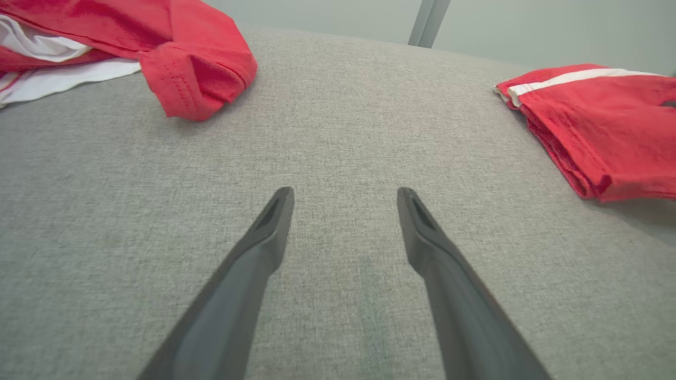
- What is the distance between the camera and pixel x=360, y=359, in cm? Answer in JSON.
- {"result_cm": 10.9}
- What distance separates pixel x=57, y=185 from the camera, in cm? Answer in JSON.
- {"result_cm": 13.1}
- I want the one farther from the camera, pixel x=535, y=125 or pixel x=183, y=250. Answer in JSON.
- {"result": "pixel x=535, y=125"}
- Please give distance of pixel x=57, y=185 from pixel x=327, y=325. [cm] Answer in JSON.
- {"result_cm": 16.0}
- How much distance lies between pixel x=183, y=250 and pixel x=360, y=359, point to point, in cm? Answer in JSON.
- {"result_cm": 9.5}
